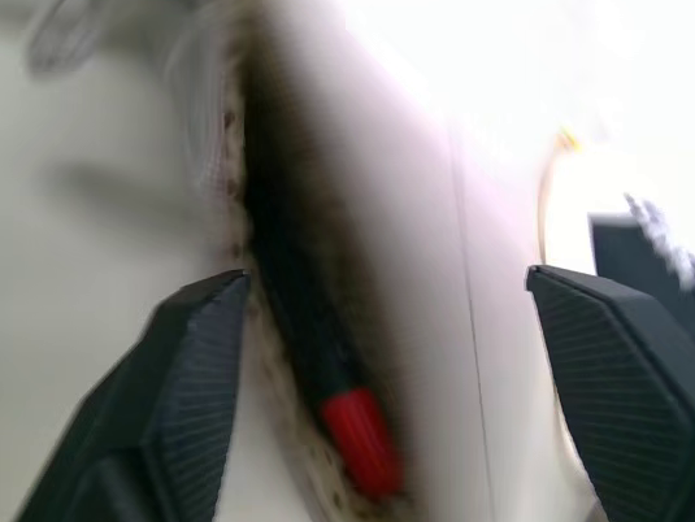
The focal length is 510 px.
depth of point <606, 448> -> The depth is 73 millimeters.
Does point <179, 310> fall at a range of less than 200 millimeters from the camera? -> Yes
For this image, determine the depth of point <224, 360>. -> Roughly 82 millimeters from the viewpoint.
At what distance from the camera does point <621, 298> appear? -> The depth is 76 millimeters.
